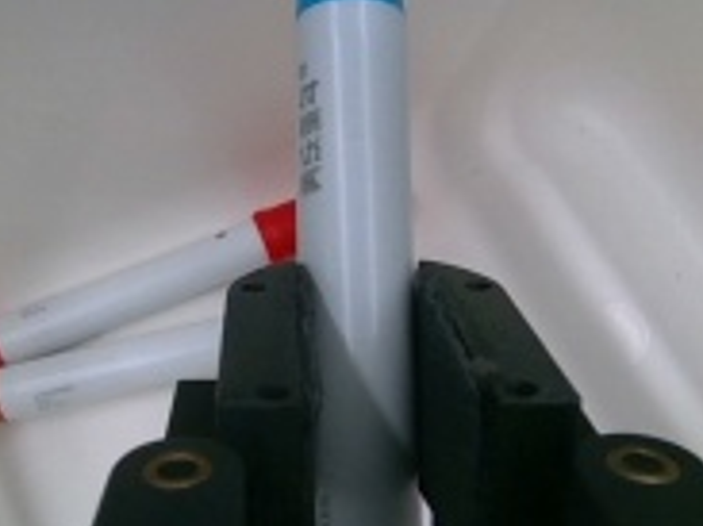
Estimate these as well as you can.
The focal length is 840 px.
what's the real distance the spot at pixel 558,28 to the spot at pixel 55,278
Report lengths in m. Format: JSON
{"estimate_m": 0.158}
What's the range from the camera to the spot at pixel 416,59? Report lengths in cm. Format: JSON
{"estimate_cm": 23.6}
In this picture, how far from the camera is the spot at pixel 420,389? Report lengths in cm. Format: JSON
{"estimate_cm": 9.6}
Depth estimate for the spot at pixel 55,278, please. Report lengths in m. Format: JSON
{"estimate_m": 0.235}
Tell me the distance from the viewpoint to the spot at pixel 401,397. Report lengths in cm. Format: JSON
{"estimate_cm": 9.7}
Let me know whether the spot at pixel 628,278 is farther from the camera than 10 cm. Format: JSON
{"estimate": true}
